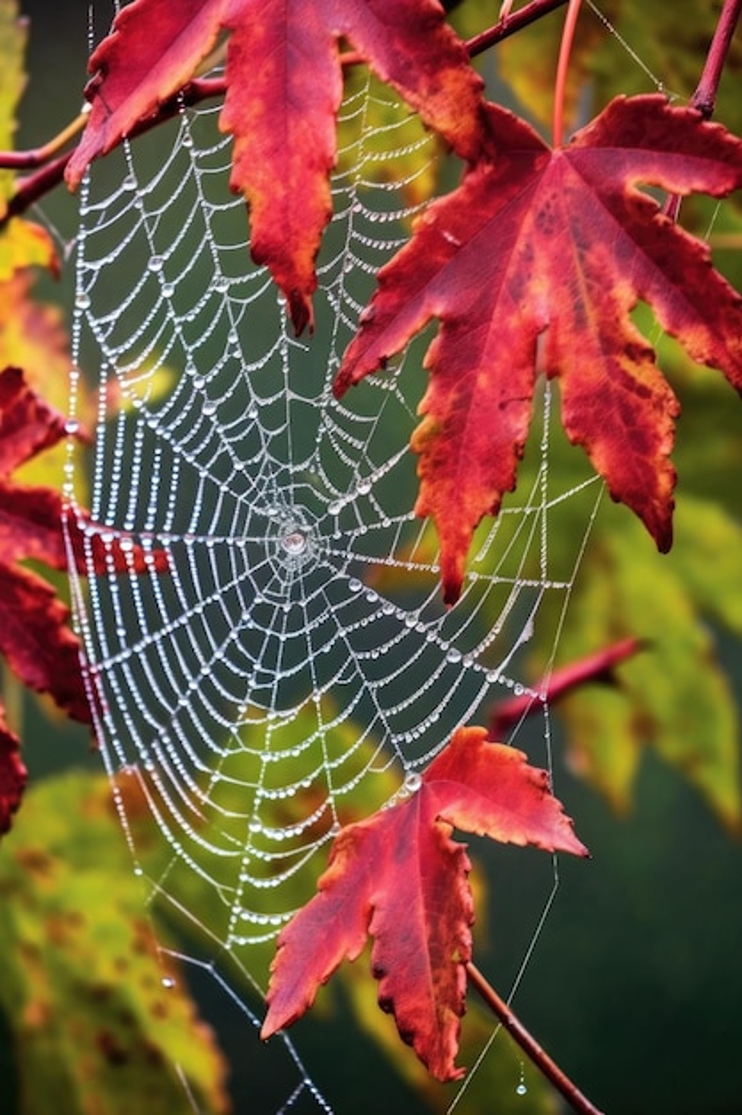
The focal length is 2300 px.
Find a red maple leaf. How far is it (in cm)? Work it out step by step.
Position in the image: (415, 893)
Endpoints: (269, 1035), (515, 750)
Apparent size = sqrt((515 - 269)^2 + (1035 - 750)^2) = 376 px
True size: about 8.5 cm
Distance from the camera = focal length * true size / apparent size = 2300 * 8.5 / 376 = 52.0 cm
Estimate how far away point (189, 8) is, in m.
0.51
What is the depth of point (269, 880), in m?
0.75
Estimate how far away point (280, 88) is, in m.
0.50
